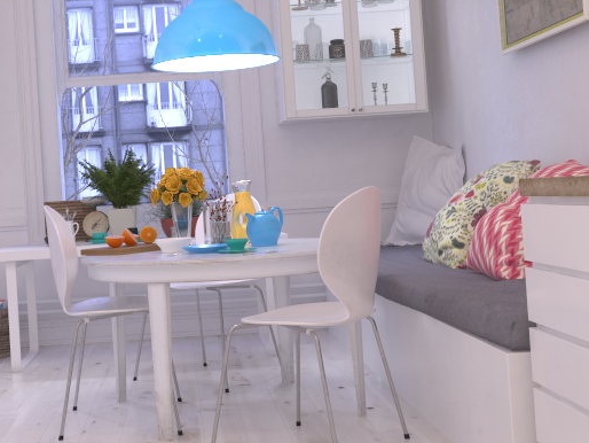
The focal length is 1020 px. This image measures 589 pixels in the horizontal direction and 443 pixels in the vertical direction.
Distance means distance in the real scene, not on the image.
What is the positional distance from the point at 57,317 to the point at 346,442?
3048 mm

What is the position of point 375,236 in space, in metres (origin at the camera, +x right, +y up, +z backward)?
(0.25, -0.05, -3.24)

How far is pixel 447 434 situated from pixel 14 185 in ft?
11.4

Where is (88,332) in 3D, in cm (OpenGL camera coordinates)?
(-124, -67, -606)

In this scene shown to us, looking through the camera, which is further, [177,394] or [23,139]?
[23,139]

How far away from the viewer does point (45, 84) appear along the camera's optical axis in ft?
19.8

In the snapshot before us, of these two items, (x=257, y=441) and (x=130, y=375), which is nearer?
(x=257, y=441)

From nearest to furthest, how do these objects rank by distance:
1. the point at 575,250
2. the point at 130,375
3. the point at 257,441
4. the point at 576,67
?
the point at 575,250 → the point at 257,441 → the point at 576,67 → the point at 130,375

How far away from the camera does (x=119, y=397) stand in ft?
13.9

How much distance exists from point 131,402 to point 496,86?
232 cm

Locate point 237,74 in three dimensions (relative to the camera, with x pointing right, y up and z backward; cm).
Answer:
(-35, 90, -618)

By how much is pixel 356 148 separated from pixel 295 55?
77 cm

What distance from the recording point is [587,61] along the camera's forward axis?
3.96m

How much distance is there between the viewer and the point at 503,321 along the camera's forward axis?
280 cm

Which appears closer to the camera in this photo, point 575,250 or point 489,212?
point 575,250

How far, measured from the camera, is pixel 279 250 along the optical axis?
370 cm

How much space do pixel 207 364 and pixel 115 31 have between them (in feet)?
7.50

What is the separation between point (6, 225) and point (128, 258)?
99.8 inches

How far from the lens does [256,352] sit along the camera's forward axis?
5379mm

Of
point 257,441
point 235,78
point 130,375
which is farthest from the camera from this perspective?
point 235,78

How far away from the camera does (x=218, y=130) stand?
9466 mm

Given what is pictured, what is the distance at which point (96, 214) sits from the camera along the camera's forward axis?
5.63 metres

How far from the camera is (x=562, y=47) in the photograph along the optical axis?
13.8 feet
